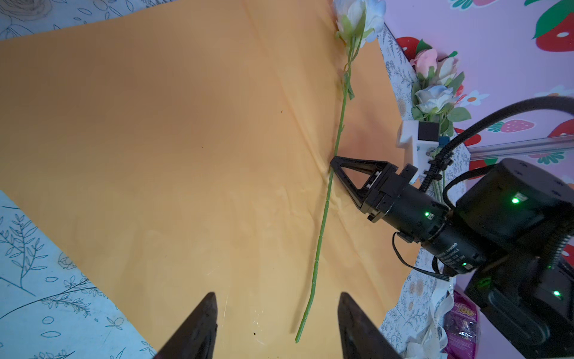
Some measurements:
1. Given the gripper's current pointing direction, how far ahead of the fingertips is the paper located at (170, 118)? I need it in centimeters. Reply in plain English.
15.3 centimeters forward.
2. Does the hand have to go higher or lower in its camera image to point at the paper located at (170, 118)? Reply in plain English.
Move the hand up.
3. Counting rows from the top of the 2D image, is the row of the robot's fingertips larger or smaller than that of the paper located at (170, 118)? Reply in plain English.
The row number is larger for the robot's fingertips.
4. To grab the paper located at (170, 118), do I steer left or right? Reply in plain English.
It's left for the paper located at (170, 118).
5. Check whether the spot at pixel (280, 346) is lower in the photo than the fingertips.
Yes.
